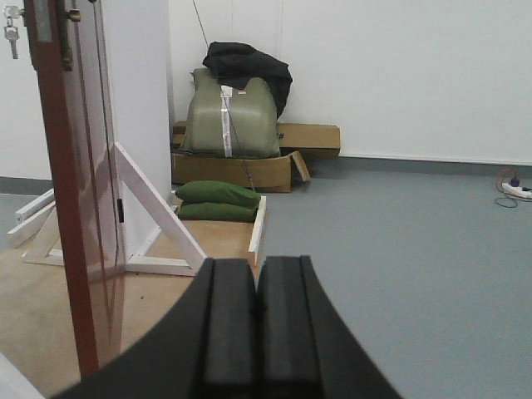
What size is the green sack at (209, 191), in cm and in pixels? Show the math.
True size ≈ 45.0 cm
Endpoints: (178, 189), (259, 196)
Size in pixels = √((259 − 178)² + (196 − 189)²) = 81 px
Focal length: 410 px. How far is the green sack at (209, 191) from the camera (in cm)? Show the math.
Distance from the camera = focal length × true size / size in pixels = 410 × 45.0 / 81 = 227.8 cm
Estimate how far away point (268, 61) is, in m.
2.765
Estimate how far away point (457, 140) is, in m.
3.069
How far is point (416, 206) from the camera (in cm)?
257.3
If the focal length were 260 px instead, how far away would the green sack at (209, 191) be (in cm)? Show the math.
Distance from the camera = focal length × true size / size in pixels = 260 × 45.0 / 81 = 144.4 cm
